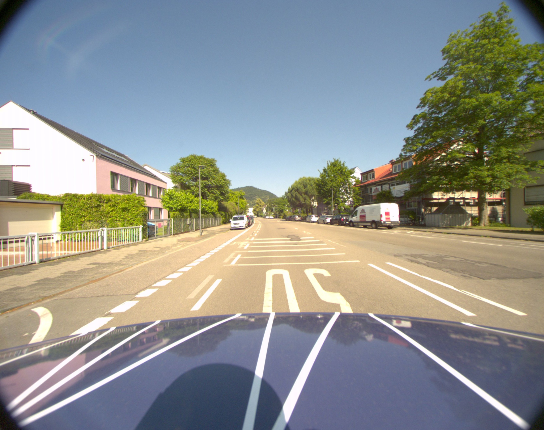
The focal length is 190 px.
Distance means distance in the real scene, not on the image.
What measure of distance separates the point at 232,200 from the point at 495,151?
4454cm

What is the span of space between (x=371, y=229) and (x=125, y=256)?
63.7 ft

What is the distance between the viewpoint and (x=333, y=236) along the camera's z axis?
43.8 ft

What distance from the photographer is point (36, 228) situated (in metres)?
10.6

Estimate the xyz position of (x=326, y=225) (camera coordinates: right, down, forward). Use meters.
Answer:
(7.37, 1.16, 26.45)

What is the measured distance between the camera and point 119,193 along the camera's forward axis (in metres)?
18.2

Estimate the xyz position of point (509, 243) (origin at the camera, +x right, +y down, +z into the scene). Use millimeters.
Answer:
(11893, 1331, 9615)

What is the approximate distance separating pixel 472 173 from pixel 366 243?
11.8 metres

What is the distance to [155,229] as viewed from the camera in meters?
13.2

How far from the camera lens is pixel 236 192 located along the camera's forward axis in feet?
165

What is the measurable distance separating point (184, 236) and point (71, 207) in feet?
22.7

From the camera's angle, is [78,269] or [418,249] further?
[418,249]

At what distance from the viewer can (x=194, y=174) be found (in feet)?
104

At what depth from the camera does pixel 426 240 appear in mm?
10805

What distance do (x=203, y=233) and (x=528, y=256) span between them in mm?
20060

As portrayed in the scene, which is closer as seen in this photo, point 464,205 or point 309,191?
point 464,205

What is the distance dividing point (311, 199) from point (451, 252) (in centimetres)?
3916

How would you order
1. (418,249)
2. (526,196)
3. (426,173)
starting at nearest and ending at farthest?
(418,249) < (526,196) < (426,173)

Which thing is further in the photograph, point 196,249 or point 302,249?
point 196,249

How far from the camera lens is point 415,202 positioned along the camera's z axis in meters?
26.1

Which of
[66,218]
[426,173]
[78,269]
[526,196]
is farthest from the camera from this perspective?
[426,173]

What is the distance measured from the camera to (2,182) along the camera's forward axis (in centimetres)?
1322

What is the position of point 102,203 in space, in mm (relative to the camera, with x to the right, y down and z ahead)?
(-10626, -857, 11866)
